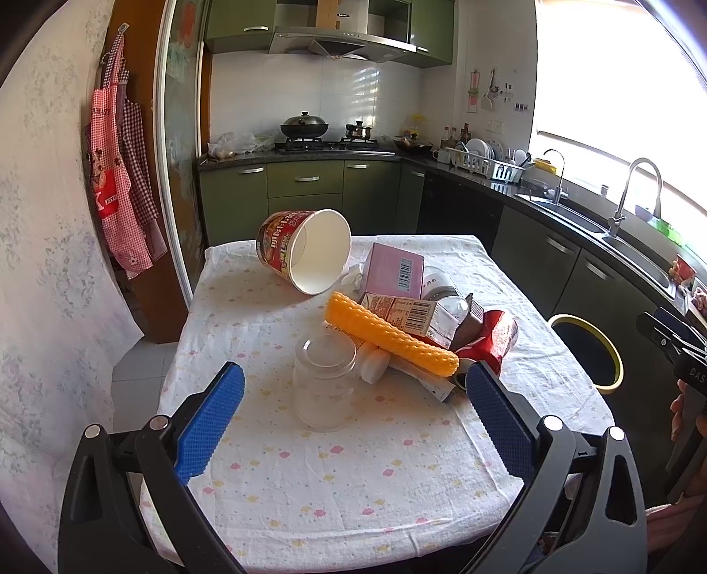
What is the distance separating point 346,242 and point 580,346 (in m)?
0.61

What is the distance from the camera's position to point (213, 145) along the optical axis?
1395 mm

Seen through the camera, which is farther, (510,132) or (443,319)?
(510,132)

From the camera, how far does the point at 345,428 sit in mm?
249

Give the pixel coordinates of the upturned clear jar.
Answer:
(324, 384)

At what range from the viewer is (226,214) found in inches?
56.71

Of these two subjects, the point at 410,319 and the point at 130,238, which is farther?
the point at 130,238

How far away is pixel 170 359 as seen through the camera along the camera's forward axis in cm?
111.4

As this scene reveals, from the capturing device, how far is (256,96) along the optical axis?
4.843ft

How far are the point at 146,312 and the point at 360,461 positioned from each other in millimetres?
1298

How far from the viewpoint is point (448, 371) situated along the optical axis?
0.785ft

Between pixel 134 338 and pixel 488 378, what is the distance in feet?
4.08

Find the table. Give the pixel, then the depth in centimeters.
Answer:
[354,485], 19.8 centimeters

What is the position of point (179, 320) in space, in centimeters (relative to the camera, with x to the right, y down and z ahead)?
(-81.8, 13.6, 111.4)

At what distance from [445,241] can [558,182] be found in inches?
44.67

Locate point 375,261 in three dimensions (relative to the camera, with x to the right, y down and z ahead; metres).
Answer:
(0.034, -0.042, 0.365)

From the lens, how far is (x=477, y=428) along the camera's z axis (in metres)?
0.25

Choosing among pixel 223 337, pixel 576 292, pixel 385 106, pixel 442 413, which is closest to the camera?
pixel 442 413

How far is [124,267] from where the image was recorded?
808 mm
